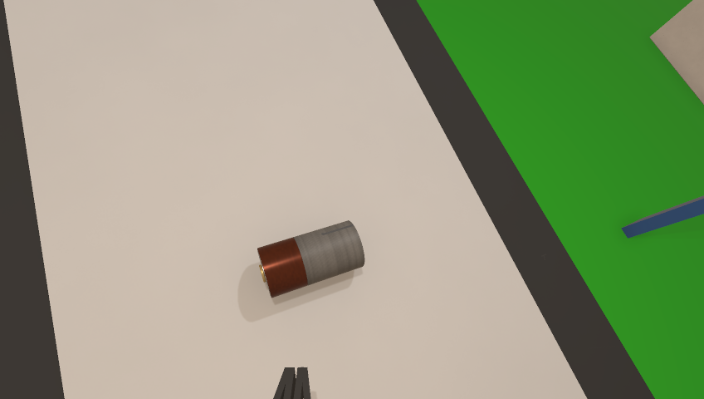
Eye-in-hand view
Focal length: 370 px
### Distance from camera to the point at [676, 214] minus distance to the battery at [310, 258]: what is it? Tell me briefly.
101.9 cm.

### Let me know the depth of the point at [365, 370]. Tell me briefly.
Around 19.2 cm.

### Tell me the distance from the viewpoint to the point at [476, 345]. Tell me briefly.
20.6 cm.

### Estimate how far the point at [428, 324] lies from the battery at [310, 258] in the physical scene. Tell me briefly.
About 7.8 cm, straight-line.

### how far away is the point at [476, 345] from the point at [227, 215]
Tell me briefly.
15.5 cm or so.

